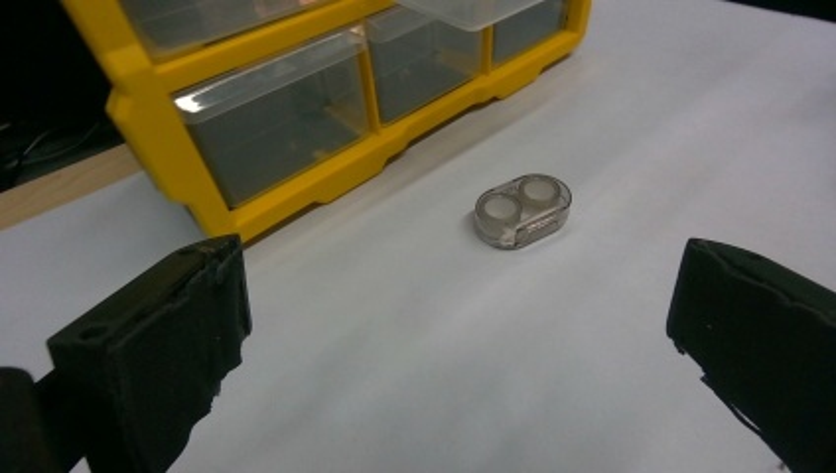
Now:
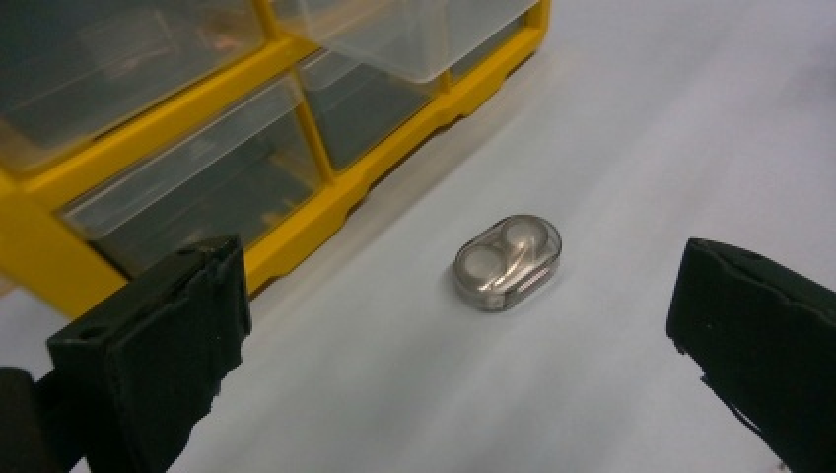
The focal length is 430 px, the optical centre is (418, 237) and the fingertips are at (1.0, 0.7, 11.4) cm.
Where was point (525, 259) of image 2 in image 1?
[538, 208]
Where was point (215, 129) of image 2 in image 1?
[295, 57]
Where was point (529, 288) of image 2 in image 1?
[538, 231]
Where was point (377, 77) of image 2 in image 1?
[428, 57]
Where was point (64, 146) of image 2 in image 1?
[183, 46]
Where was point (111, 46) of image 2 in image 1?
out of view
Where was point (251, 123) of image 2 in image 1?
[322, 59]
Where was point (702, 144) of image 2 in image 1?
[712, 143]
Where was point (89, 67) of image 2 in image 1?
out of view
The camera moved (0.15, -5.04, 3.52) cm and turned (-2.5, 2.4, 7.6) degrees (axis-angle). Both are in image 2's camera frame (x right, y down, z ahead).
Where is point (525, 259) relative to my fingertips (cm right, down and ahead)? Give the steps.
In image 1: (538, 208)
Lens distortion: small
With the camera's turn undone = (538, 208) rotated by (2.5, -2.4, -7.6) degrees = (513, 175)
Disparity in y = 175 - 259 = -84 px
Pixels from centre = 175 - 237 = -62 px
Depth = (focal length · move down - pixels from centre · move ahead) / disparity = (430 · (-5.04) - (-62) · 3.52) / (-84) = (-2167.2 - (-218.24)) / (-84) = -1948.96 / (-84) = 23.2 cm
Right of the camera = (x - centre x) · depth / focal length = (525 - 418) · 23.2 / 430 = 5.8 cm
Down from the camera = (y - centre y) · depth / focal length = (259 - 237) · 23.2 / 430 = 1.2 cm
Offset = (right, down, depth) - fingertips = (5.8, 1.2, 23.2) - (1.0, 0.7, 11.4) = (4.8, 0.5, 11.8) cm
Between the fingers? no
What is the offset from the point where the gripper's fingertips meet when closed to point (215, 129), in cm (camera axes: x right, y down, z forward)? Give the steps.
In image 1: (295, 57)
Lens distortion: small
With the camera's turn undone = (295, 57) rotated by (2.5, -2.4, -7.6) degrees = (248, 52)
Disparity in y = 52 - 129 = -77 px
Pixels from centre = 52 - 237 = -185 px
Depth = (focal length · move down - pixels from centre · move ahead) / disparity = (430 · (-5.04) - (-185) · 3.52) / (-77) = (-2167.2 - (-651.2)) / (-77) = -1516 / (-77) = 19.7 cm
Right of the camera = (x - centre x) · depth / focal length = (215 - 418) · 19.7 / 430 = -9.3 cm
Down from the camera = (y - centre y) · depth / focal length = (129 - 237) · 19.7 / 430 = -4.9 cm
Offset = (right, down, depth) - fingertips = (-9.3, -4.9, 19.7) - (1.0, 0.7, 11.4) = (-10.3, -5.6, 8.3) cm
Between the fingers? no
